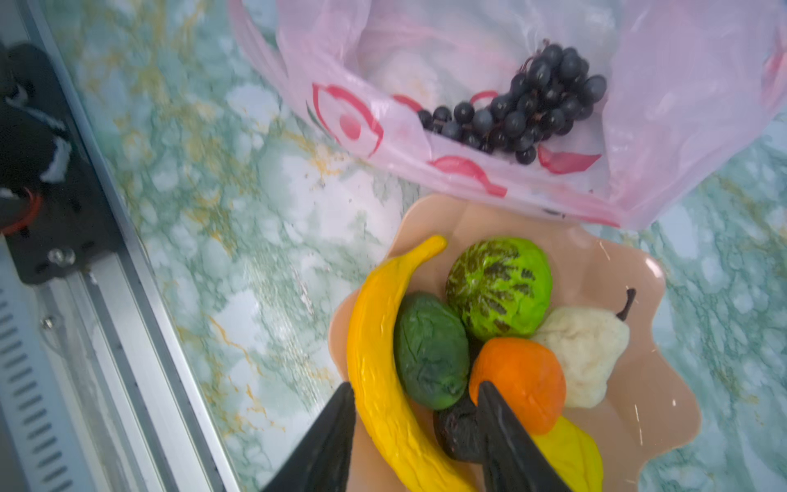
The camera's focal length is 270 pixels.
tip-to-lemon seen at (569, 452) offset ... 3.9 inches to the right, then 4.0 inches down, then 1.5 inches forward
TCP aim correction toward the plate seen at (631, 425) ... 6.7 inches to the right, then 5.0 inches down
TCP lateral offset to the banana seen at (380, 342) ... 0.7 inches to the left
pre-approach TCP alignment for the grapes seen at (524, 111) ... 4.0 inches to the right, then 2.9 inches up
L/R offset from the jaws to the pale pear seen at (584, 354) ... 4.5 inches to the right
side shift to align with the orange seen at (518, 382) ... 2.4 inches to the right
the grapes seen at (524, 111) forward offset from the gripper tips along the tool axis ... 8.1 inches
